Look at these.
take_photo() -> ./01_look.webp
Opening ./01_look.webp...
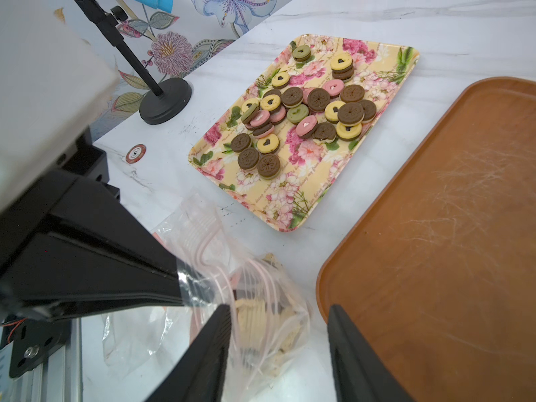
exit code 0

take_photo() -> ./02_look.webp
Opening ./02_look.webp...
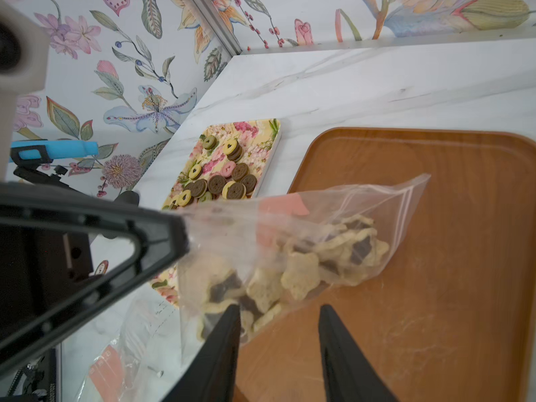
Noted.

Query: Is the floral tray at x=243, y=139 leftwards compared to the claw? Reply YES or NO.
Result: YES.
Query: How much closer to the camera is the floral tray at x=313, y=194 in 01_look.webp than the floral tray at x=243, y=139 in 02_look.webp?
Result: 15.7 centimeters.
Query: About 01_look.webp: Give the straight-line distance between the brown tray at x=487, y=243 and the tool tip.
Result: 19.3 centimeters.
